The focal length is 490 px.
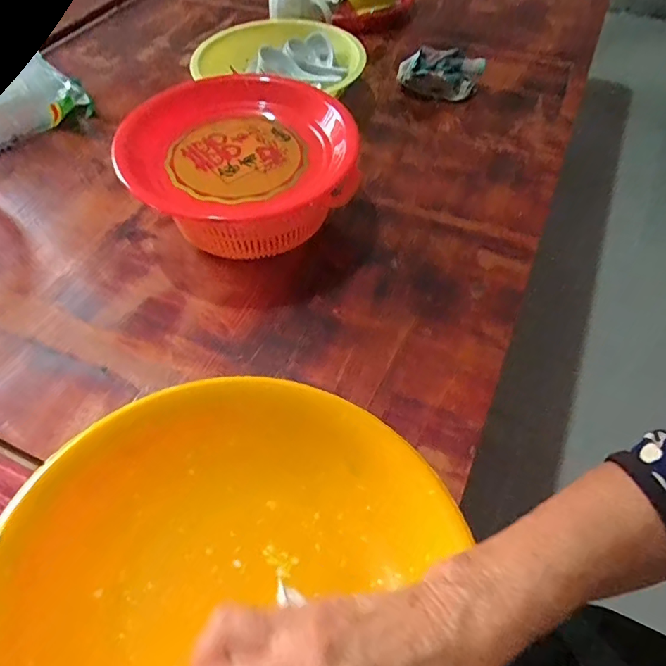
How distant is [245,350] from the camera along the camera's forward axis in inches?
19.26

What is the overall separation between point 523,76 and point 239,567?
0.87 m

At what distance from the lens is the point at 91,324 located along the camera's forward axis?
0.51 meters

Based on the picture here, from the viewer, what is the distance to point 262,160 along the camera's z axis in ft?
1.79

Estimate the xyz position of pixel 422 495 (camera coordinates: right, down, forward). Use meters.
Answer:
(0.054, 0.099, 0.299)

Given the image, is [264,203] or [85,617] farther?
[264,203]

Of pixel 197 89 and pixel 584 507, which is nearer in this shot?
pixel 584 507

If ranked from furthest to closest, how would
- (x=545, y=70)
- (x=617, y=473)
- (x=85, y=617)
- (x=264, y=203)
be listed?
(x=545, y=70) → (x=264, y=203) → (x=617, y=473) → (x=85, y=617)

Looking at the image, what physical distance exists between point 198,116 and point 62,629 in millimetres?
522

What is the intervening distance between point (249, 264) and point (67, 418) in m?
0.24

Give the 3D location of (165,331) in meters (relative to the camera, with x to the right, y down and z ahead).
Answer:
(-0.173, -0.001, 0.506)

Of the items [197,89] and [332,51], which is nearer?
[197,89]

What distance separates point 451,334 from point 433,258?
99 mm

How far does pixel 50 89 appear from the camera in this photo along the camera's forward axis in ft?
2.32

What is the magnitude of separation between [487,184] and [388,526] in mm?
484

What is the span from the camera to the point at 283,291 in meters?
0.53

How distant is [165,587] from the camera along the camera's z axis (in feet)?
0.86

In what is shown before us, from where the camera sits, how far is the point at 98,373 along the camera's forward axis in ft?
1.57

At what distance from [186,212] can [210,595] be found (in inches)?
13.68

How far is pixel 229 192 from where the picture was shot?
0.52 metres

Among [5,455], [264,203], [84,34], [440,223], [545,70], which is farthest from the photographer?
[84,34]

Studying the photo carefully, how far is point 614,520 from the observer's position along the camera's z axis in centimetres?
24.0

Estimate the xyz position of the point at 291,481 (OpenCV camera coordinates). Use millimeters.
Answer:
(-26, 93, 310)
